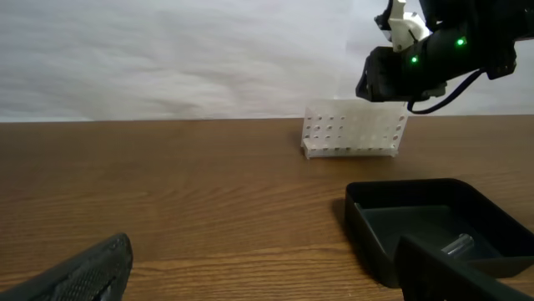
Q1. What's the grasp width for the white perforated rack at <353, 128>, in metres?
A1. 0.104

